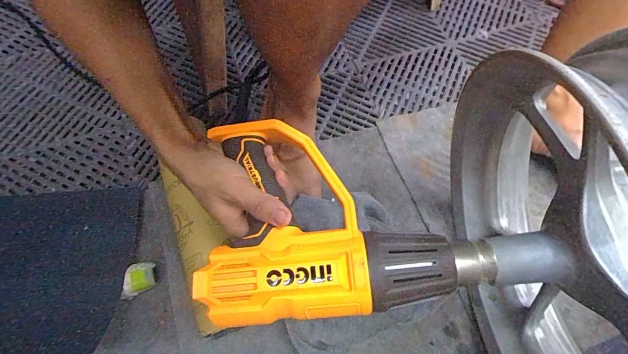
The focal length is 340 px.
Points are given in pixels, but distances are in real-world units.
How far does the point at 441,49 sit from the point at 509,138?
0.31m

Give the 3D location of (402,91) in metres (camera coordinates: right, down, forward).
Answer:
(0.154, -0.149, 0.604)

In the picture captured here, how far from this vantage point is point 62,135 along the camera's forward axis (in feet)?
1.77

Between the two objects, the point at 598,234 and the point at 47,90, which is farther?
the point at 47,90

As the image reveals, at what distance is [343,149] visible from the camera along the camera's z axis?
54.9 cm

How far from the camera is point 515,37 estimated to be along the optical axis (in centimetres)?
67.1

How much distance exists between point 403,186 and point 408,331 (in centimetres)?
20.2

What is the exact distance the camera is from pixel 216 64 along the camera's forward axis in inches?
19.27

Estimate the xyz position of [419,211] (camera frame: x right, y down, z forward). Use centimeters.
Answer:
(15.6, 5.1, 50.9)

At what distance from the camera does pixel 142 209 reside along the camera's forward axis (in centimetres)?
48.3

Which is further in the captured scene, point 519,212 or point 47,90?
point 47,90

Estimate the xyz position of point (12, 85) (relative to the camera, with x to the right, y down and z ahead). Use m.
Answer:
(-0.490, -0.148, 0.561)

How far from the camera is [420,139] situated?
0.56m

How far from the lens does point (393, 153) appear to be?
1.787 feet

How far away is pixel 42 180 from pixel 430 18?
0.73m

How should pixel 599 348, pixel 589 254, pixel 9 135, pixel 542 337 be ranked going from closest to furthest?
pixel 589 254
pixel 542 337
pixel 599 348
pixel 9 135

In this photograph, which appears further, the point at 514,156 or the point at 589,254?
the point at 514,156

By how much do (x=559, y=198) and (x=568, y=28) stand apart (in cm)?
26.9

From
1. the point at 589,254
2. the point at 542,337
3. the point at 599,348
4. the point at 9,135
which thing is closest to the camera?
the point at 589,254

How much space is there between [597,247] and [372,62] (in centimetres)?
45.4

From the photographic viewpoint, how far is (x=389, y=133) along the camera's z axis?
559 millimetres

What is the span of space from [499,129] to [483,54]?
0.32 meters

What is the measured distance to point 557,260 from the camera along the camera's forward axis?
0.28 m
